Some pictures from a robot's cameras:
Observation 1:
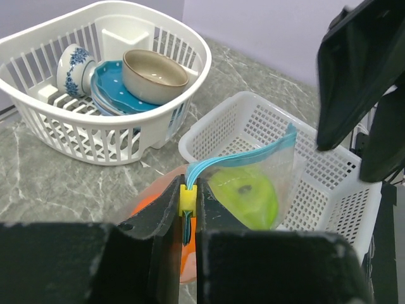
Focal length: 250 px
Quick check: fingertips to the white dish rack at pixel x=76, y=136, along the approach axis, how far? 7.7 in forward.
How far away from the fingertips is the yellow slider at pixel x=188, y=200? It's 1.2 in.
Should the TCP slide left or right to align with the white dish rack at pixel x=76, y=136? Left!
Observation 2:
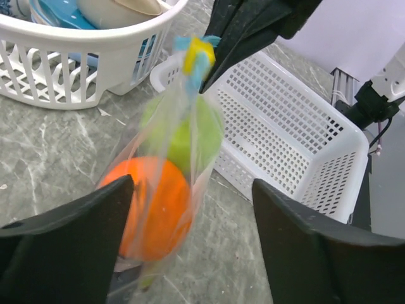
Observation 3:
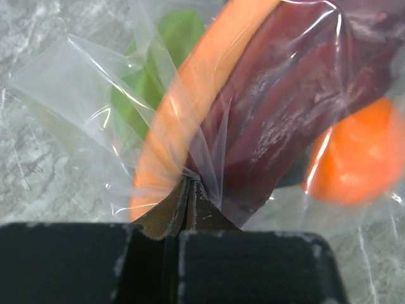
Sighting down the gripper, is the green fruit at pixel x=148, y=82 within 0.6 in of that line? Nope
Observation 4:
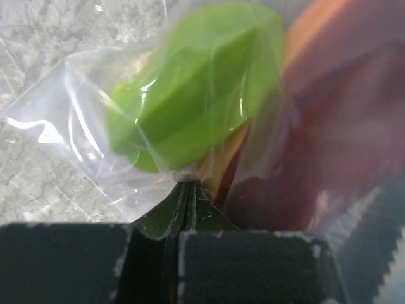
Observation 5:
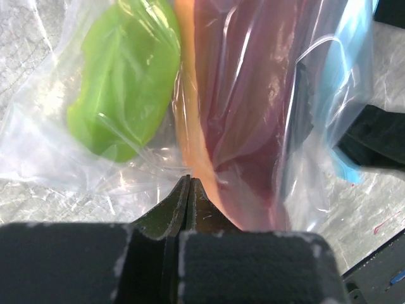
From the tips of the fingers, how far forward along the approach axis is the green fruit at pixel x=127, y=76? Around 2.1 in forward.
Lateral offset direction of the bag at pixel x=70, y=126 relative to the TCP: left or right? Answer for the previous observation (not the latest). Should be left.
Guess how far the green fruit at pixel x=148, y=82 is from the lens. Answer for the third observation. Depth: 7.6 in.
